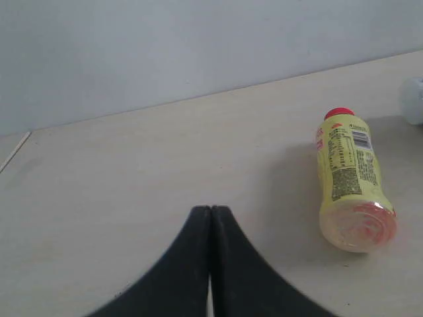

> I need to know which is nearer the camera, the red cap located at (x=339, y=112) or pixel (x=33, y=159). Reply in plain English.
The red cap located at (x=339, y=112) is closer to the camera.
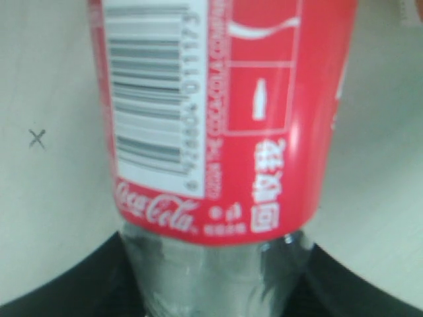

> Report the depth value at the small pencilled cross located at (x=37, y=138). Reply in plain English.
It's about 0.131 m away.
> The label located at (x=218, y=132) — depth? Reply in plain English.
Around 0.065 m.
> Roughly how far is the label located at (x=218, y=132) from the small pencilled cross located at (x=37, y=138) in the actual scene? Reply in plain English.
Roughly 0.097 m.
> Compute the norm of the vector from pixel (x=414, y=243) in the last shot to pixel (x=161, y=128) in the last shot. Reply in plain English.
Straight line: 0.119 m.
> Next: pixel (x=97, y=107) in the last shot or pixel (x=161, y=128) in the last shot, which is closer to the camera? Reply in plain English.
The nearer one is pixel (x=161, y=128) in the last shot.
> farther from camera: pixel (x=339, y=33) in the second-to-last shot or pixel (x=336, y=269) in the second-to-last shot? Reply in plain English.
Probably pixel (x=339, y=33) in the second-to-last shot.
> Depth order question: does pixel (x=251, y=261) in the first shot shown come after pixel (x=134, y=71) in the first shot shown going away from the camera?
Nope.
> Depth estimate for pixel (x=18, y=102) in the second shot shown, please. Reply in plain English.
About 0.127 m.
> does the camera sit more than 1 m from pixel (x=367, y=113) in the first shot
Nope.
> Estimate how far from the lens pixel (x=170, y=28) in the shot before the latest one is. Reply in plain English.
Pixel (x=170, y=28) in the shot before the latest one sits about 0.586 m away.
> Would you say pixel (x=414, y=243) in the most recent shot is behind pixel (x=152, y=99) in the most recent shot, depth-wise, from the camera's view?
Yep.
